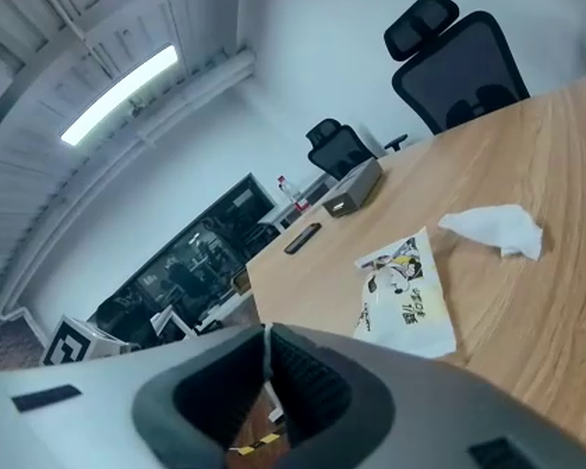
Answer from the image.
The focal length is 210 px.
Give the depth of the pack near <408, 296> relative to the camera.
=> 21 cm
